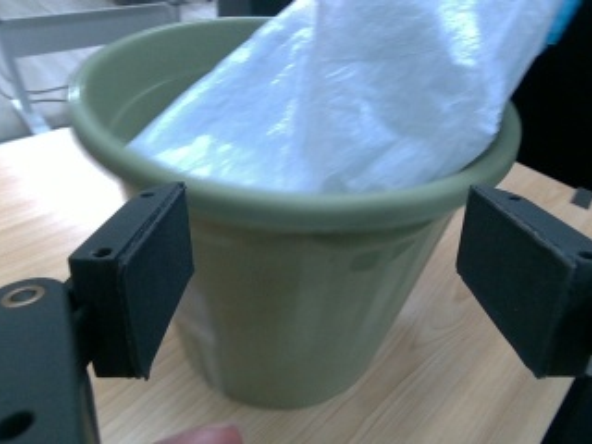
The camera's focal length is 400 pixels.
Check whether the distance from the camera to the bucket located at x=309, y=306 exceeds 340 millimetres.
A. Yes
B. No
B.
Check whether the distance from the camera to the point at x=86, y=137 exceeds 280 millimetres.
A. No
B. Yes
A.
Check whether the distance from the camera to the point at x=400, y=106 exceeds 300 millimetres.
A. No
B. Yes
A.
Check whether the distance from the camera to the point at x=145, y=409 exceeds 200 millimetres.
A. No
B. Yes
B.
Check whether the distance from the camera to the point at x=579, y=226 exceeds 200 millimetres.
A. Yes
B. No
A.
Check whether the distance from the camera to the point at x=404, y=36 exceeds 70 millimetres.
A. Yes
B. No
A.
